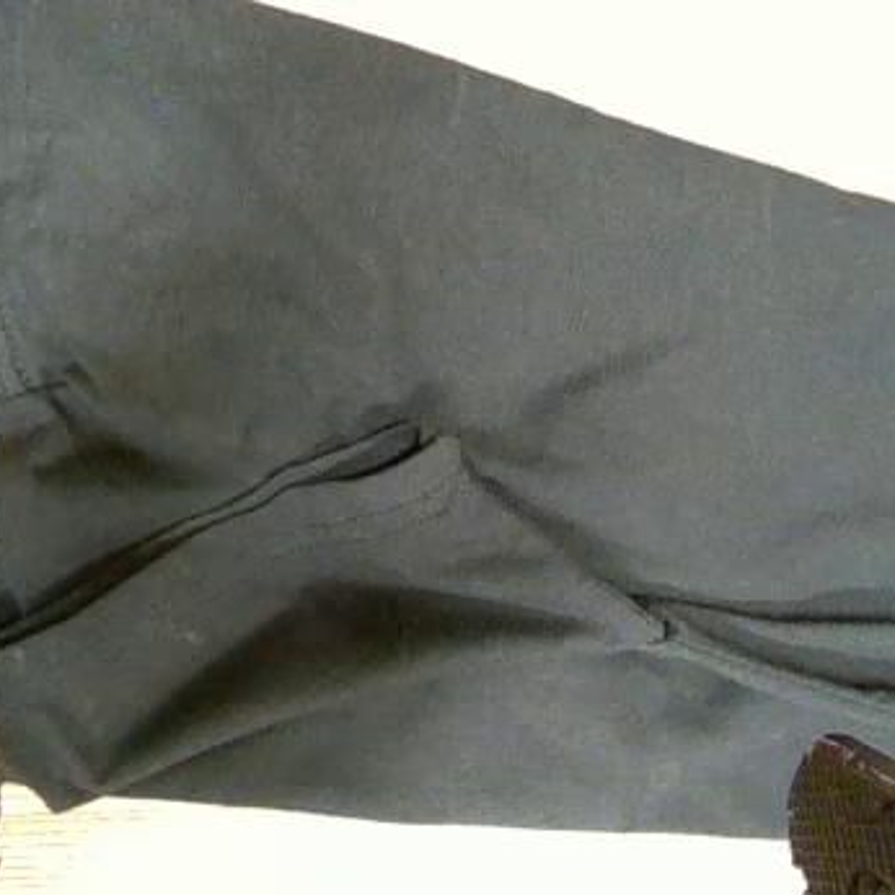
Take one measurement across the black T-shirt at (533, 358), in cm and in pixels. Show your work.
Physical span ≈ 21.7 cm
Endpoints: (512, 824), (546, 95)
Span in the image = sqrt((546 - 512)^2 + (824 - 95)^2) = 730 px
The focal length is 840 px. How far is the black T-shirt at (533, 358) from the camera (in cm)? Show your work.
Distance = focal length * physical span / span in the image = 840 * 21.7 / 730 = 25.0 cm
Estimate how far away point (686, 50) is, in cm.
23.0
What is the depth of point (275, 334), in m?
0.24
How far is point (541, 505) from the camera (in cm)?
24.8
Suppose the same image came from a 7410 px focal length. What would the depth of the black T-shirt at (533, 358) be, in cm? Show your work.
Distance = focal length * physical span / span in the image = 7410 * 21.7 / 730 = 220.3 cm
